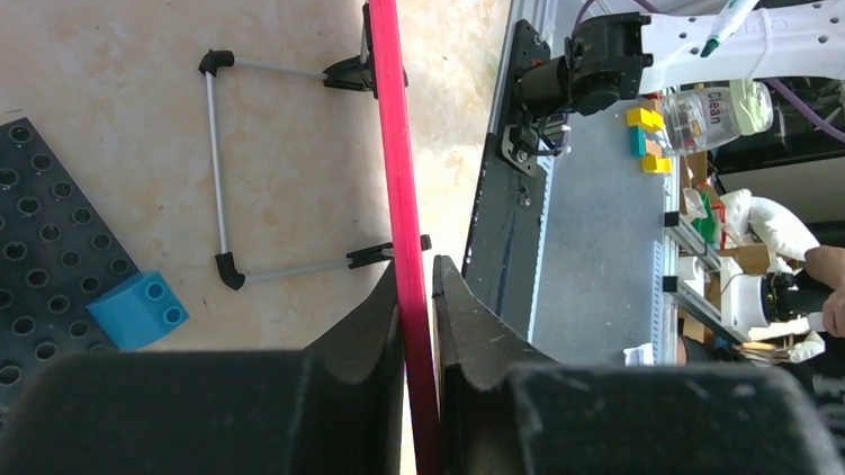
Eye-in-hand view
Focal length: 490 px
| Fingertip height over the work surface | 8.3 inches. |
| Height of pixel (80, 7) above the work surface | 0.0 inches. |
